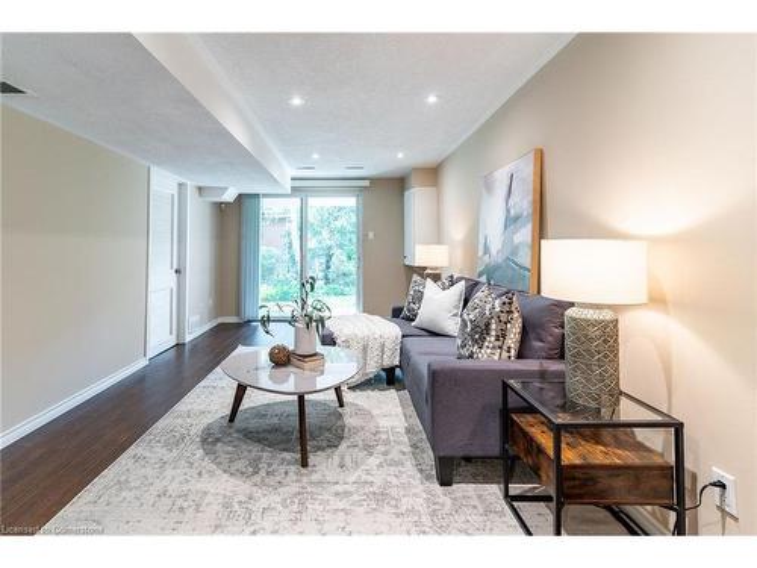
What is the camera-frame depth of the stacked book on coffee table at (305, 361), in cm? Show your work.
Edge pixels: (290, 361), (325, 361)
Physical span across the line of sight ~ 22.4 cm
Span in pixels = 325 - 290 = 35 px
Focal length ~ 370 px
Distance from the camera = focal length * physical span / span in pixels = 370 * 22.4 / 35 = 236.8 cm
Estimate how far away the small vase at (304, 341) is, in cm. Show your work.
Edge pixels: (301, 324), (301, 355)
Physical span across the line of sight ~ 20.5 cm
Span in pixels = 355 - 324 = 31 px
Distance from the camera = focal length * physical span / span in pixels = 370 * 20.5 / 31 = 244.7 cm
